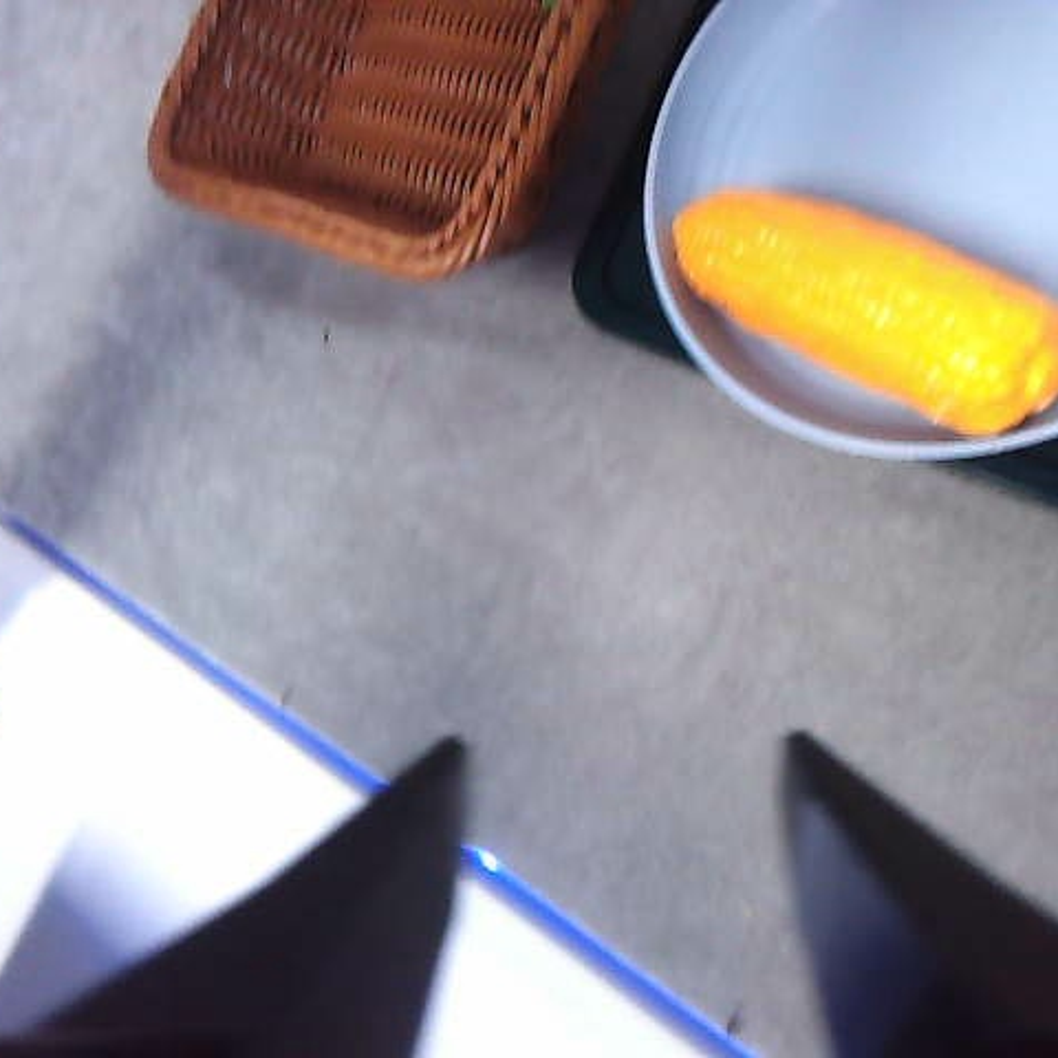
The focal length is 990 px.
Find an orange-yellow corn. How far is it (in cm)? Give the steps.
Pixel: (889, 307)
Edges: (836, 372), (905, 229)
Apparent size = √((905 - 836)² + (372 - 229)²) = 159 px
Real size ≈ 4.5 cm
Distance from the camera = focal length · real size / apparent size = 990 · 4.5 / 159 = 28.0 cm
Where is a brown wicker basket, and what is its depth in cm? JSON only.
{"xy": [384, 133], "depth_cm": 43.9}
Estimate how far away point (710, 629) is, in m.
0.338
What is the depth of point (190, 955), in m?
0.075
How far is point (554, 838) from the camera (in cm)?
34.9
